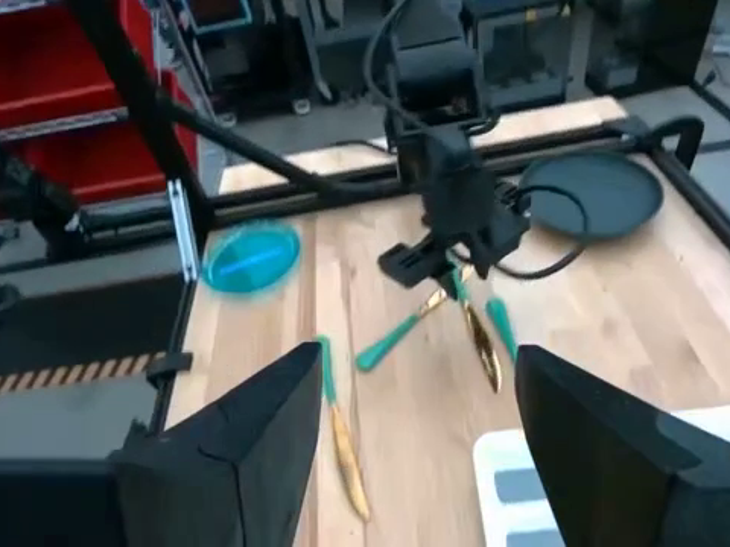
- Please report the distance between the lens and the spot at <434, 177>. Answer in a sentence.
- Along the camera's viewing axis, the spot at <434, 177> is 39.6 cm out.
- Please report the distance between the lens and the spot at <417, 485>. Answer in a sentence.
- Along the camera's viewing axis, the spot at <417, 485> is 48.9 cm out.
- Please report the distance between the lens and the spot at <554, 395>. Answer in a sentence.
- Along the camera's viewing axis, the spot at <554, 395> is 8.6 cm out.
